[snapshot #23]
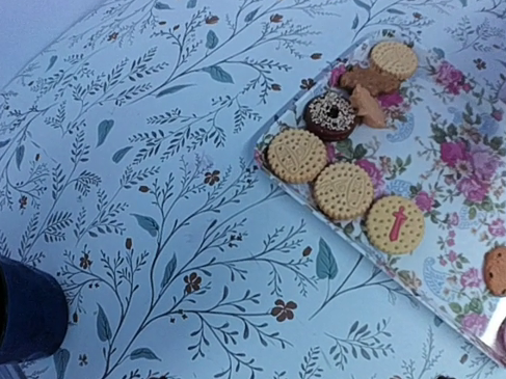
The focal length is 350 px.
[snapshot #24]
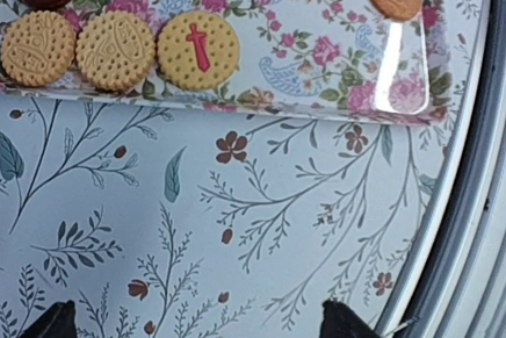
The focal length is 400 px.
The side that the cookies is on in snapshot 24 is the left.
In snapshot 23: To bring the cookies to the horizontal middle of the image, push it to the left.
